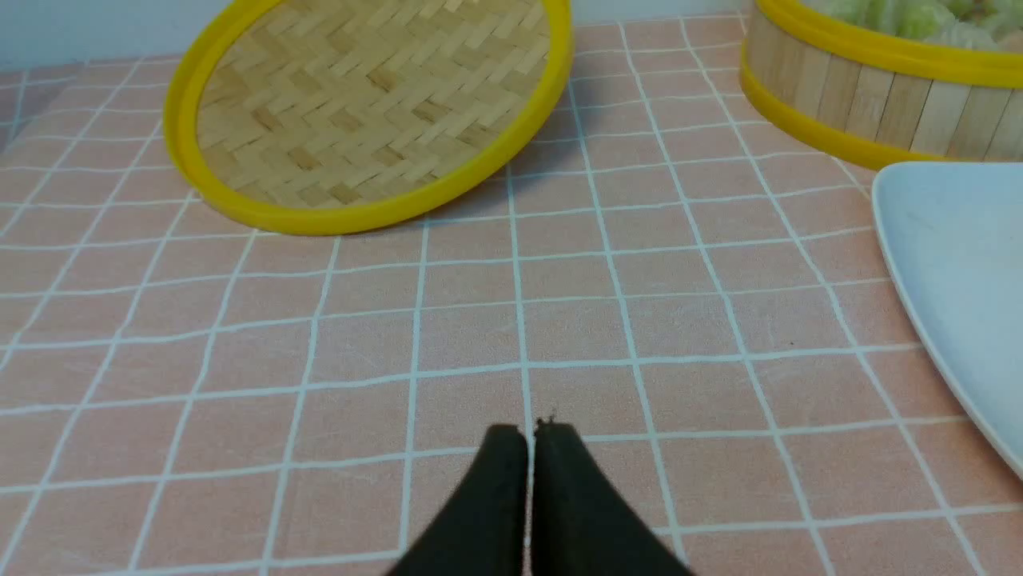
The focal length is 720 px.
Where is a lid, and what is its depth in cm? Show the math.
Location: (368, 112)
Edges: (164, 118), (547, 118)
Span in pixels = 547 - 164 = 383 px
Physical span ≈ 23.3 cm
Depth = focal length * physical span / span in pixels = 720 * 23.3 / 383 = 43.8 cm
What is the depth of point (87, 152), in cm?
46.4
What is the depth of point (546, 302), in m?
0.342
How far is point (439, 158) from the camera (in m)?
0.401
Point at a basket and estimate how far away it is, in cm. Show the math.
Location: (863, 99)
Edges: (867, 167), (897, 38)
Span in pixels = sqrt((897 - 867)^2 + (167 - 38)^2) = 132 px
Physical span ≈ 7.2 cm
Depth = focal length * physical span / span in pixels = 720 * 7.2 / 132 = 39.3 cm
